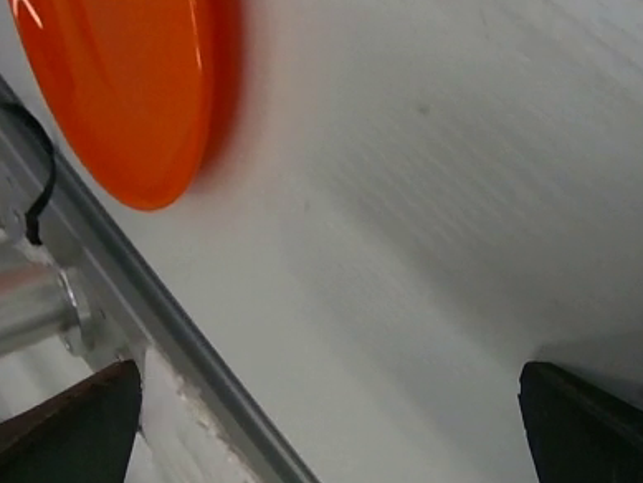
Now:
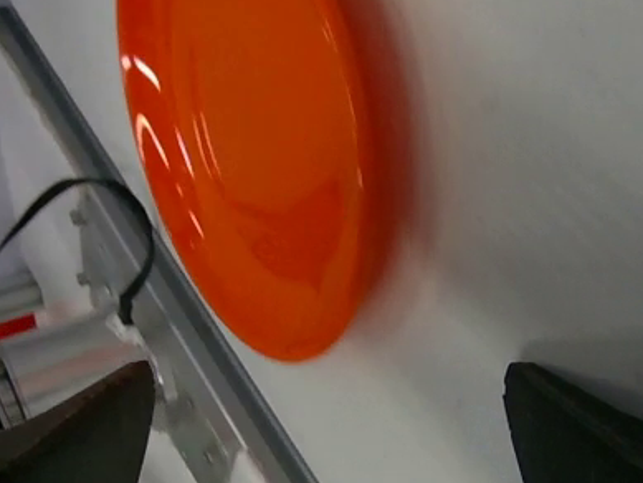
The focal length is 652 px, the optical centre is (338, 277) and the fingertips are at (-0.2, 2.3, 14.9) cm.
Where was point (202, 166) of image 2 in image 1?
[73, 17]
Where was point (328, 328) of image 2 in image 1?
[187, 156]
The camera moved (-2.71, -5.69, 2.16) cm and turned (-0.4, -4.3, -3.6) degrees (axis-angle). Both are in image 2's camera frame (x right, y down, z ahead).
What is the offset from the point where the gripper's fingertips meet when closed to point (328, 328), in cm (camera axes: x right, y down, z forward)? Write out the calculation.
In image 1: (187, 156)
Lens distortion: small
Corrected for the turn = (187, 156) rotated by (0.4, 4.3, 3.6) degrees = (245, 145)
Parallax in y = 145 − 328 = -183 px
Pixels from centre = 145 − 277 = -132 px
Depth = (focal length × move down − pixels from centre × move ahead) / parallax = (652 × (-5.69) − (-132) × 2.16) / (-183) = (-3709.88 − (-285.12)) / (-183) = -3424.76 / (-183) = 18.7 cm
Right of the camera = (x − centre x) × depth / focal length = (328 − 338) × 18.7 / 652 = -0.3 cm
Down from the camera = (y − centre y) × depth / focal length = (328 − 277) × 18.7 / 652 = 1.5 cm
From the fingertips = (right, down, depth) − fingertips = (-0.3, 1.5, 18.7) − (-0.2, 2.3, 14.9) = (-0.1, -0.8, 3.8) cm
Would the fingertips close on that exact spot? no
